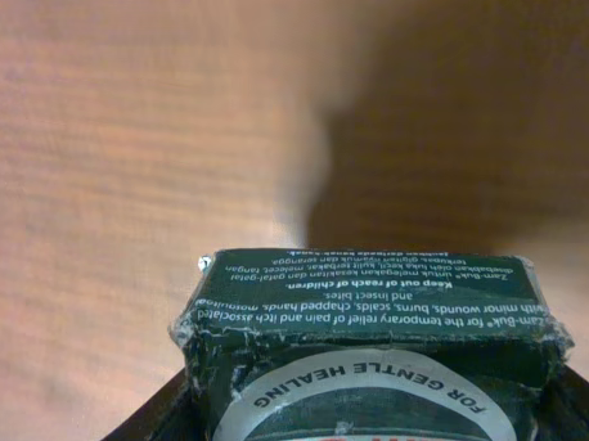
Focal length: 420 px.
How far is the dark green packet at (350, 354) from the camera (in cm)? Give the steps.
Real size ≈ 6.0 cm
Endpoints: (184, 354), (565, 354)
Size in pixels = 565 − 184 = 381 px
Distance = focal length × real size ÷ size in pixels = 420 × 6.0 ÷ 381 = 6.6 cm
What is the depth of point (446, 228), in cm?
12.1
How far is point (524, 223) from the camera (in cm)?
11.7
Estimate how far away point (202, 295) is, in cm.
7.1
